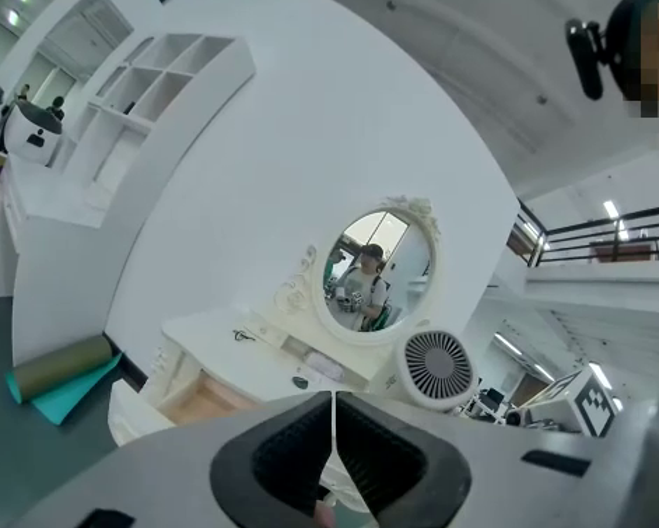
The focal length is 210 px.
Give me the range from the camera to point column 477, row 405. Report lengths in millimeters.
Maybe 4522 millimeters.
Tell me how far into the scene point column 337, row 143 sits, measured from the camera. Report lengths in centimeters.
Somewhere near 95.8 centimeters.
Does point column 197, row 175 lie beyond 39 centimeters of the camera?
yes
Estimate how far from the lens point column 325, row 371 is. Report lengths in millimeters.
747 millimeters, roughly.
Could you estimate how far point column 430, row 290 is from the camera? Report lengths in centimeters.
It's 86.6 centimeters away.
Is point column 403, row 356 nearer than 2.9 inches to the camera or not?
no
